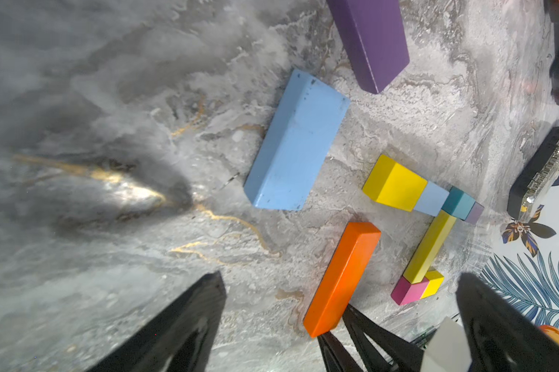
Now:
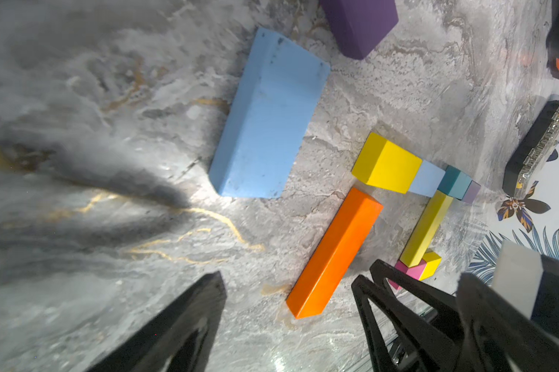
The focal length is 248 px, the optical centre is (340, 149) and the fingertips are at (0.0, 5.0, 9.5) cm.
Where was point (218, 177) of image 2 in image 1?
[253, 191]
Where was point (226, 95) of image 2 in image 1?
[264, 122]
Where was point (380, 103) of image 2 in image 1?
[390, 128]
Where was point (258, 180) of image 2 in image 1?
[285, 195]
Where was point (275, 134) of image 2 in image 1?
[302, 156]
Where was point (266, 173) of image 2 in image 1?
[291, 189]
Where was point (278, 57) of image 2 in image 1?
[310, 95]
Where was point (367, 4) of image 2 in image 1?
[384, 49]
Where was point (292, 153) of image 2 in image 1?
[314, 172]
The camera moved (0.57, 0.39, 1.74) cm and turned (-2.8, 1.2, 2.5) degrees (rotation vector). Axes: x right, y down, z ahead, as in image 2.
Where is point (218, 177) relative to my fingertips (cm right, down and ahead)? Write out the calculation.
Match in image 1: (253, 191)
Lens distortion: small
Corrected for the turn = (253, 191) rotated by (2.8, -1.2, -2.5) degrees = (249, 183)
Parallax in x = 249 - 218 = 31 px
Pixels from centre = 249 - 340 = -91 px
Depth = (focal length * move right - pixels from centre * move ahead) / parallax = (248 * 0.57 - (-91) * 1.74) / 31 = (141.36 - (-158.34)) / 31 = 299.7 / 31 = 9.7 cm
Right of the camera = (x - centre x) * depth / focal length = (218 - 340) * 9.7 / 248 = -4.8 cm
Down from the camera = (y - centre y) * depth / focal length = (177 - 149) * 9.7 / 248 = 1.1 cm
Offset = (right, down, depth) - fingertips = (-4.8, 1.1, 9.7) - (0.0, 5.0, 9.5) = (-4.8, -3.9, 0.2) cm
Is that point where the fingertips would close? no
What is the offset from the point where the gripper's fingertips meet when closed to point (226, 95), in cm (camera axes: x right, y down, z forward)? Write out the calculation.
Match in image 1: (264, 122)
Lens distortion: small
Corrected for the turn = (264, 122) rotated by (2.8, -1.2, -2.5) degrees = (256, 113)
Parallax in x = 256 - 226 = 30 px
Pixels from centre = 256 - 340 = -84 px
Depth = (focal length * move right - pixels from centre * move ahead) / parallax = (248 * 0.57 - (-84) * 1.74) / 30 = (141.36 - (-146.16)) / 30 = 287.52 / 30 = 9.6 cm
Right of the camera ~ -4.4 cm
Down from the camera ~ -1.9 cm
Offset = (right, down, depth) - fingertips = (-4.4, -1.9, 9.6) - (0.0, 5.0, 9.5) = (-4.4, -6.9, 0.1) cm
Is that point where the fingertips would close? no
